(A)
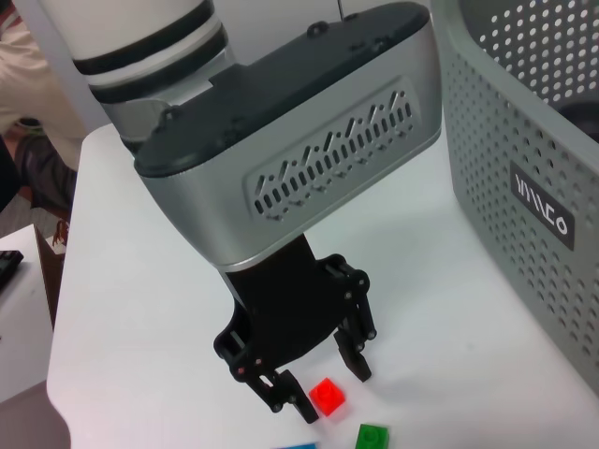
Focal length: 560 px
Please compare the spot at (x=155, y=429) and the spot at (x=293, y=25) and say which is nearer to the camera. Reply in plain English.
It looks like the spot at (x=155, y=429) is nearer.
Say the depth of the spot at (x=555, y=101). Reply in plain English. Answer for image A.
Its depth is about 18 inches.
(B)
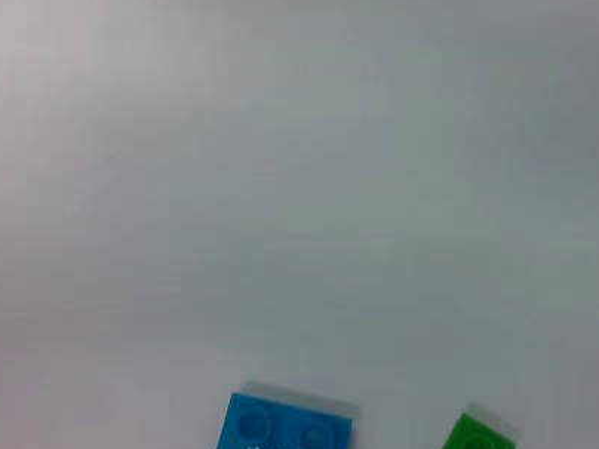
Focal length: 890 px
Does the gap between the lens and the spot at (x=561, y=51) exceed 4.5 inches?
yes
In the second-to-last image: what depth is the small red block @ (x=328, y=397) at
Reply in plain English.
Roughly 13 inches from the viewpoint.
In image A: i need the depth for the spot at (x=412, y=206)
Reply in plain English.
Around 18 inches.
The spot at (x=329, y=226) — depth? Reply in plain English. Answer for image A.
That's 18 inches.
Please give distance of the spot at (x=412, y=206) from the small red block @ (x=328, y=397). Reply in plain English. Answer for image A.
~7 inches
